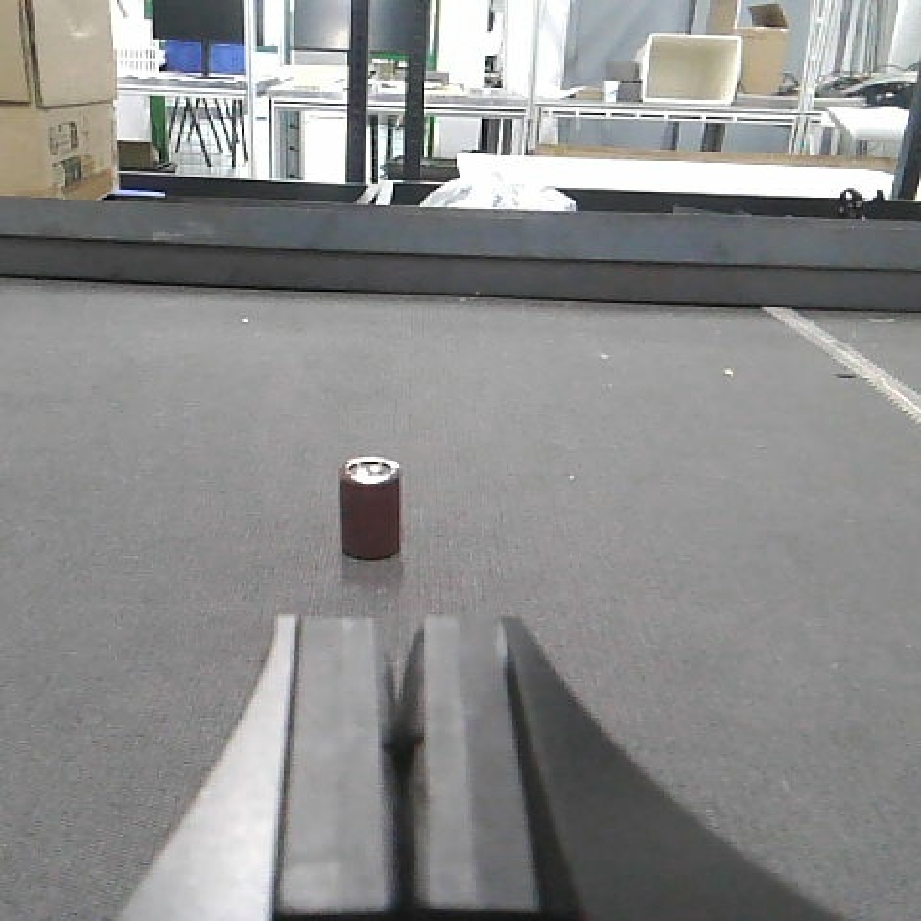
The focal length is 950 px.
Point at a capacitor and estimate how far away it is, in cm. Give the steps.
Position in the image: (371, 507)
Edge pixels: (369, 457), (369, 561)
Apparent size = 561 - 457 = 104 px
Physical size ≈ 5.0 cm
Distance = focal length × physical size / apparent size = 950 × 5.0 / 104 = 45.7 cm
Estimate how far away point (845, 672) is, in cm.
38.5
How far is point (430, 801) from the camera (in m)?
0.086
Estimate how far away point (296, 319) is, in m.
0.837
